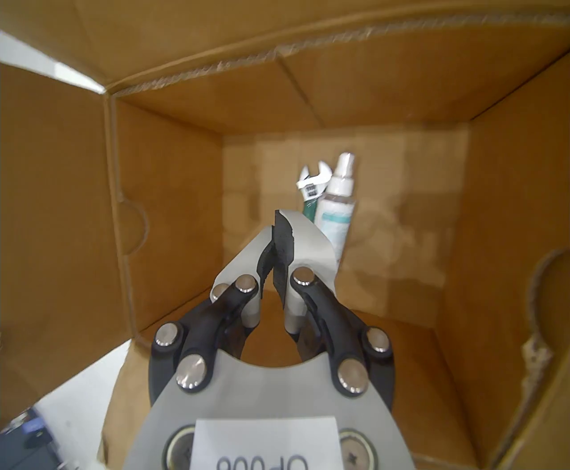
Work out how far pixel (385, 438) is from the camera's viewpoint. 4.6 cm
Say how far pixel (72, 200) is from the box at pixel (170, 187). 9.2 cm
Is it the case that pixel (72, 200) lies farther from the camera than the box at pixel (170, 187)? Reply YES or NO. NO
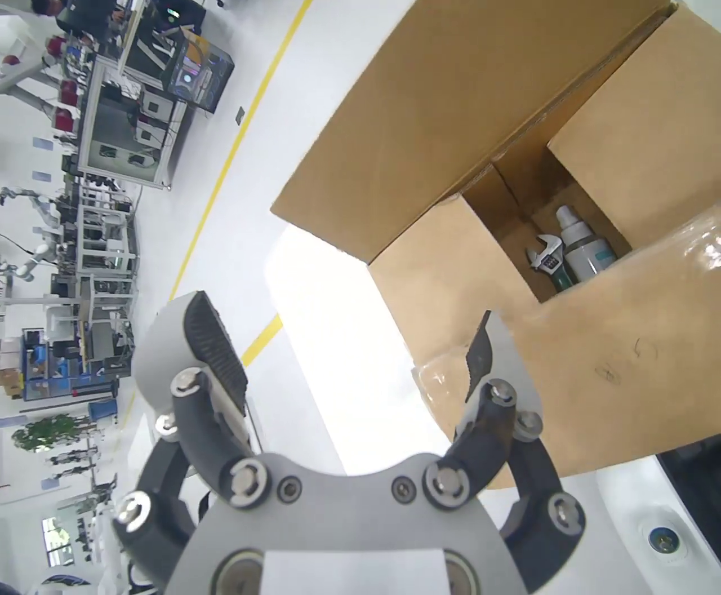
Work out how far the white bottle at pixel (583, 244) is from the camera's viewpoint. 27.5 cm
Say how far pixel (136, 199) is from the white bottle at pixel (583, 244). 561.4 cm
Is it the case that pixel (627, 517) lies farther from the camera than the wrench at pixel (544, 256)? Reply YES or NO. YES
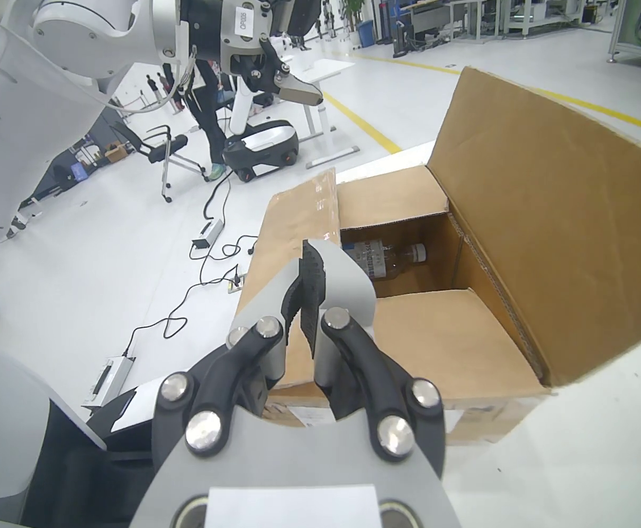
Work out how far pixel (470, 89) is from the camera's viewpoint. 25.3 cm
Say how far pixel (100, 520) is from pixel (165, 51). 76.4 cm
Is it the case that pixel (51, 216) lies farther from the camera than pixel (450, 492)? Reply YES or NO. YES
